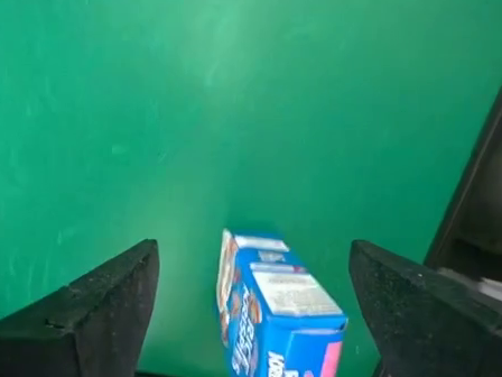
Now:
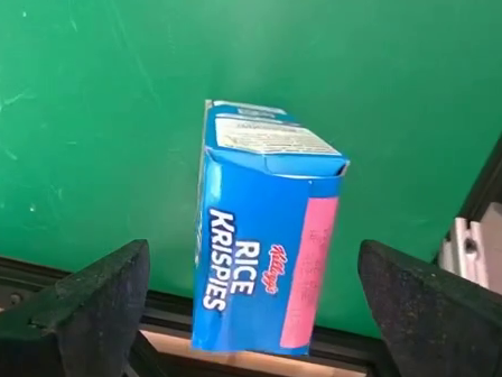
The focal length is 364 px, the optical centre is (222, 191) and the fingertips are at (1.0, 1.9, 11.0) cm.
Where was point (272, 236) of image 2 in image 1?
[306, 366]
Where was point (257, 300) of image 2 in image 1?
out of view
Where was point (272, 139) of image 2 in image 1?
[297, 298]
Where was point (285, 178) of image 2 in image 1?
[317, 335]
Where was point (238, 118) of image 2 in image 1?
[265, 269]
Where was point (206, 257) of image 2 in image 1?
out of view
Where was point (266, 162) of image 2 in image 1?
[301, 323]
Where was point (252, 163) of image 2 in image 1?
[294, 325]
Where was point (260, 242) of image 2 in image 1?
[298, 371]
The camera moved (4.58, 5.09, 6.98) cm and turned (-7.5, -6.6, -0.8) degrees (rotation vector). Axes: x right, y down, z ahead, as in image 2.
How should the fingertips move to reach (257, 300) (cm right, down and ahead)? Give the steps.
Same point in image 1: out of view, so can't triangulate
Estimated depth: about 10.7 cm
Right of the camera = (x - centre x) * depth / focal length = (257 - 222) * 10.7 / 364 = 1.0 cm
Down from the camera = (y - centre y) * depth / focal length = (300 - 191) * 10.7 / 364 = 3.2 cm
From the fingertips = (right, down, depth) - fingertips = (1.0, 3.2, 10.7) - (1.0, 1.9, 11.0) = (0.0, 1.3, -0.3) cm
Is that point where the fingertips would close? maybe
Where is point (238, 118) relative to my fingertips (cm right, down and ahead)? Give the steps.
Same point in image 1: (265, 269)
Lens distortion: small
Without the rotation = (265, 269) rotated by (7.5, 6.6, 0.8) degrees = (306, 222)
Parallax in y = 222 - 118 = 104 px
Pixels from centre = 222 - 191 = 31 px
Depth = (focal length * move down - pixels from centre * move ahead) / parallax = (364 * 5.09 - 31 * 6.98) / 104 = (1852.76 - 216.38) / 104 = 1636.38 / 104 = 15.7 cm
Right of the camera = (x - centre x) * depth / focal length = (238 - 222) * 15.7 / 364 = 0.7 cm
Down from the camera = (y - centre y) * depth / focal length = (118 - 191) * 15.7 / 364 = -3.1 cm
From the fingertips = (right, down, depth) - fingertips = (0.7, -3.1, 15.7) - (1.0, 1.9, 11.0) = (-0.3, -5.0, 4.7) cm
Is that point where the fingertips would close? no
